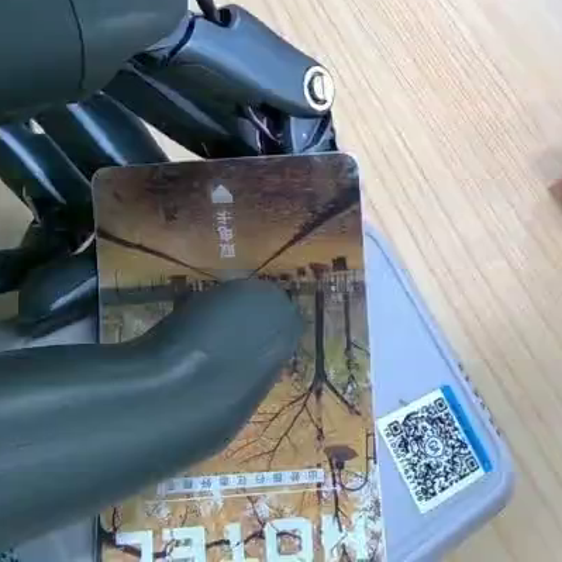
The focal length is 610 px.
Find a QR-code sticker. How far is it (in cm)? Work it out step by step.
Pixel: (440, 451)
Edges: (410, 404), (454, 492)
Size in pixels = sqrt((454 - 410)^2 + (492 - 404)^2) = 98 px
Actual size ≈ 2.1 cm
Depth = focal length * actual size / size in pixels = 610 * 2.1 / 98 = 13.1 cm
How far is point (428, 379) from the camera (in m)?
0.148
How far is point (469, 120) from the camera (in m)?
0.255
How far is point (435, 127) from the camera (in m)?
0.245
